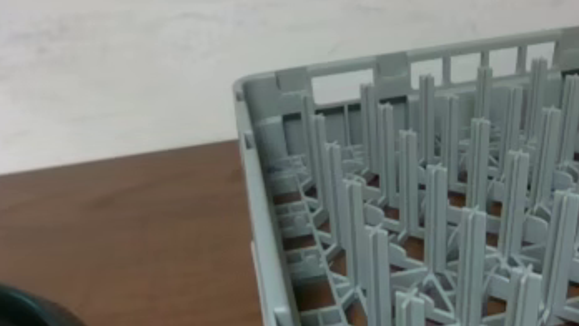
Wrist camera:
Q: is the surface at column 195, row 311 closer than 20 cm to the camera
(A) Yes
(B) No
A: B
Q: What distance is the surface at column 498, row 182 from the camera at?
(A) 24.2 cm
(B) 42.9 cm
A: B
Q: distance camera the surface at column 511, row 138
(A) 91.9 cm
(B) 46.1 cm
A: B
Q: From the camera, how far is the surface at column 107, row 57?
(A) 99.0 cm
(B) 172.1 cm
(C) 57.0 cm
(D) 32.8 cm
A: C
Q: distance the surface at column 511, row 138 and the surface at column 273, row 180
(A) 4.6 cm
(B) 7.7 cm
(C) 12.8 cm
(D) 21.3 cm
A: D
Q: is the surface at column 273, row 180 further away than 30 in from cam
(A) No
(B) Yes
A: A
